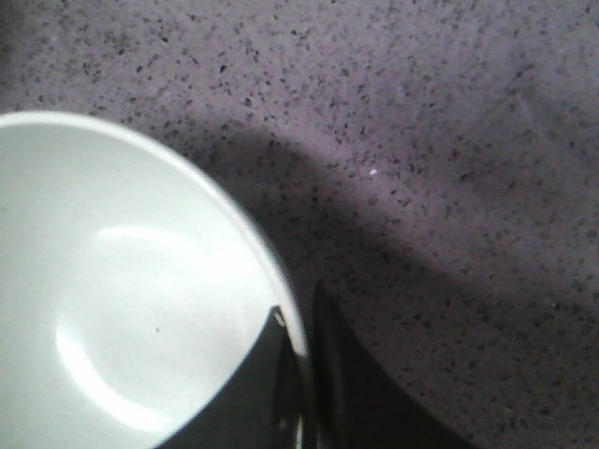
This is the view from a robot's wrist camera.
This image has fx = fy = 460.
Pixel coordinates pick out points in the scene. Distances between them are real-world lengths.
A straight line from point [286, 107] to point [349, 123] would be 24 millimeters long.
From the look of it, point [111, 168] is 133 millimeters from the camera.
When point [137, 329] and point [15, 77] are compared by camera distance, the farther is point [15, 77].
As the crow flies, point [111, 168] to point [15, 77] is 88 millimeters.
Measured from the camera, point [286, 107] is 165 millimeters away.
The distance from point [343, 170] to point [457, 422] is 90 millimeters.
